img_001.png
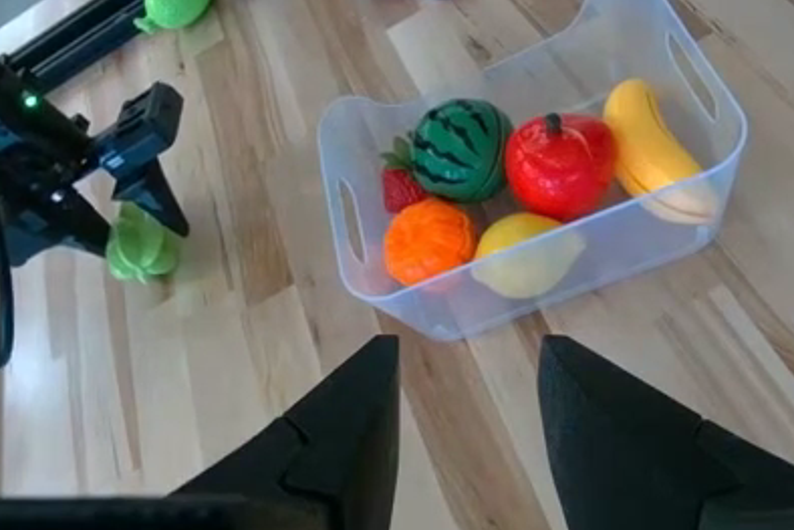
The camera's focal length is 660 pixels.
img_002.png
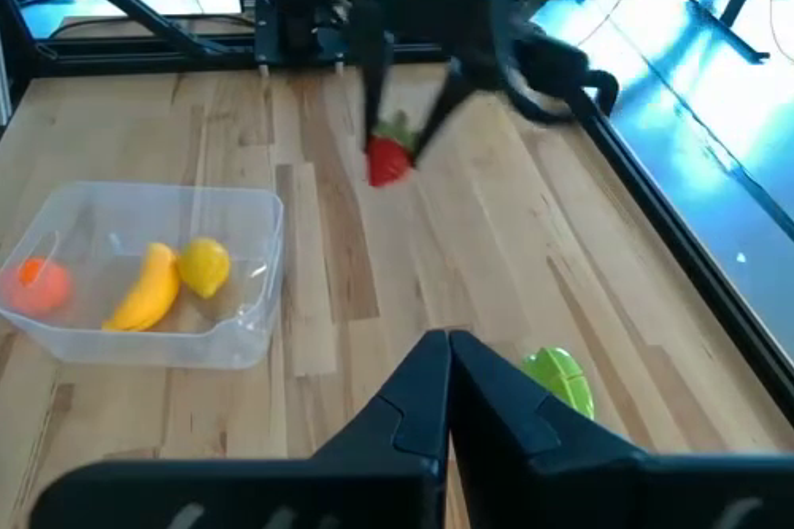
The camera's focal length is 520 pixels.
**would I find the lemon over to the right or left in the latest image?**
Left

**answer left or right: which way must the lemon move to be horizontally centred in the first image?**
Left

